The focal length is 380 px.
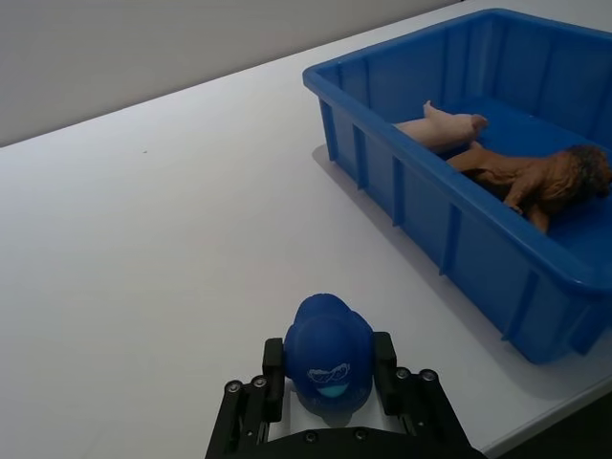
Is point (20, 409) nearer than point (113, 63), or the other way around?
point (20, 409)

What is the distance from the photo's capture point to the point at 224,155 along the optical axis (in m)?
0.334

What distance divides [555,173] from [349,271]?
122 mm

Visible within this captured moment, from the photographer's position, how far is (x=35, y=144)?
0.407m

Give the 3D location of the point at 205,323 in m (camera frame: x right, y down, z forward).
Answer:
(-0.056, 0.054, 0.205)

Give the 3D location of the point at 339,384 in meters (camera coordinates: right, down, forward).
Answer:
(0.013, 0.065, 0.151)

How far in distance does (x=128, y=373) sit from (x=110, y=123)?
0.324m

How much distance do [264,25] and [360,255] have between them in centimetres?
38.9

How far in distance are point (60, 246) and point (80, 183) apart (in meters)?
0.085

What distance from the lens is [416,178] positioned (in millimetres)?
191

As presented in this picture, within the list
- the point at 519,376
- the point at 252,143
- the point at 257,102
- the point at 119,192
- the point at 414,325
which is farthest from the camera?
the point at 257,102

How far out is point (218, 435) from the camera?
0.424ft

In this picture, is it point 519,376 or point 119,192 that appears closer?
point 519,376

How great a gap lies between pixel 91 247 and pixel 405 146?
22.4cm

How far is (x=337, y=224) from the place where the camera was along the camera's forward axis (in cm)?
25.0

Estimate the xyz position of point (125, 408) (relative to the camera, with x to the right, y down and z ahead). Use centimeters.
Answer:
(-8.5, 8.7, 17.5)

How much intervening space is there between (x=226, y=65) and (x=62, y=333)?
0.394 metres

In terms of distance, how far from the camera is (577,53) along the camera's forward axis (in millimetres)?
251

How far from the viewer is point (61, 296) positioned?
234 mm

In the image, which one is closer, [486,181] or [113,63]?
[486,181]

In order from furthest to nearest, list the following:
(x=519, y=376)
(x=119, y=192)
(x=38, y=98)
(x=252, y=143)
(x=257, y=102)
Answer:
(x=38, y=98)
(x=257, y=102)
(x=252, y=143)
(x=119, y=192)
(x=519, y=376)

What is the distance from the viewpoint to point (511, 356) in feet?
0.559

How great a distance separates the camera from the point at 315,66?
0.271 m
